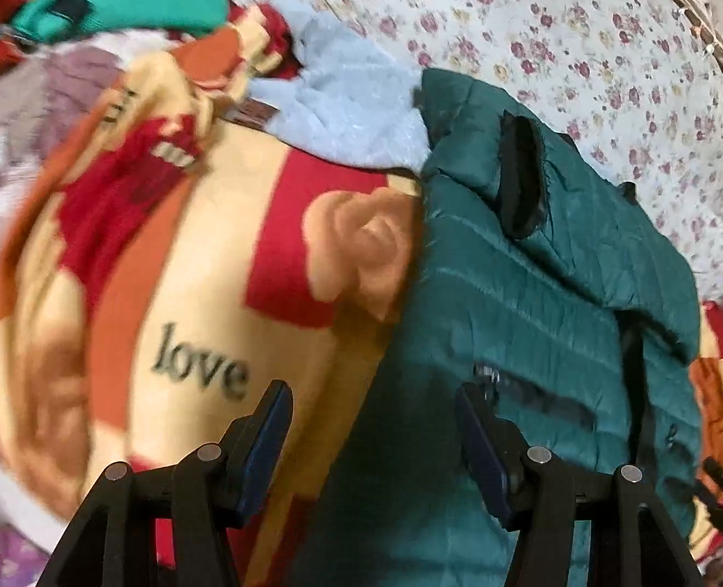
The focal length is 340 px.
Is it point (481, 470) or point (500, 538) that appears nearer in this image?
point (481, 470)

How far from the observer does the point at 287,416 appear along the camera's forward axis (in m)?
0.108

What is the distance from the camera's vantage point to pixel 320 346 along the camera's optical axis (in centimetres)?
16.6

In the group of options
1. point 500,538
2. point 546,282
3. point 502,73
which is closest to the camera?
point 500,538

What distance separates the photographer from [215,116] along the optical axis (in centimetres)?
23.9

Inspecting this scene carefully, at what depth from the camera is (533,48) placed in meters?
0.332

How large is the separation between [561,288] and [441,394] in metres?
0.150

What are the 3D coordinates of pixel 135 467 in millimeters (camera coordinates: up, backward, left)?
(-80, -115, 108)

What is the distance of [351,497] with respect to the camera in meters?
0.111

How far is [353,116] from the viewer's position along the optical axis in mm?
293

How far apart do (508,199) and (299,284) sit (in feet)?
0.486

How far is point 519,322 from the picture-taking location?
0.594 ft

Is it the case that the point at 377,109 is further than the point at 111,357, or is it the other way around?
the point at 377,109

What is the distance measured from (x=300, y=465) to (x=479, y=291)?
0.423ft

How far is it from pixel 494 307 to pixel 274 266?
0.124 meters

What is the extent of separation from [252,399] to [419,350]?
0.081 metres

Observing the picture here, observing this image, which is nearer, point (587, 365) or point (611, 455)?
point (611, 455)

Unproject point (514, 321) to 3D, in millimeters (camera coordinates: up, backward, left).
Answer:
(-15, -179, -88)

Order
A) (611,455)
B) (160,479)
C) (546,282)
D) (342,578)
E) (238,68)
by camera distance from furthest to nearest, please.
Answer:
(238,68) → (546,282) → (611,455) → (342,578) → (160,479)

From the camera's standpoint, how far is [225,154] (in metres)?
0.232

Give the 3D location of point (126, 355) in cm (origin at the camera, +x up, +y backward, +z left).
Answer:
(-2.9, -13.5, 11.8)

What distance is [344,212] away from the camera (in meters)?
0.224

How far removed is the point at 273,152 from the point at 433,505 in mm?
261
